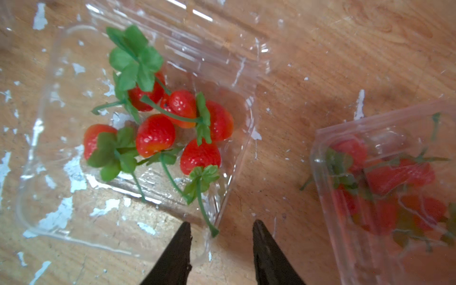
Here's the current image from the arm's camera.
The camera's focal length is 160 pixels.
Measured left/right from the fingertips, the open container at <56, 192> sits 12 cm to the left.
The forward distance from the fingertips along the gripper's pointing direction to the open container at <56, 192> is 2 cm.
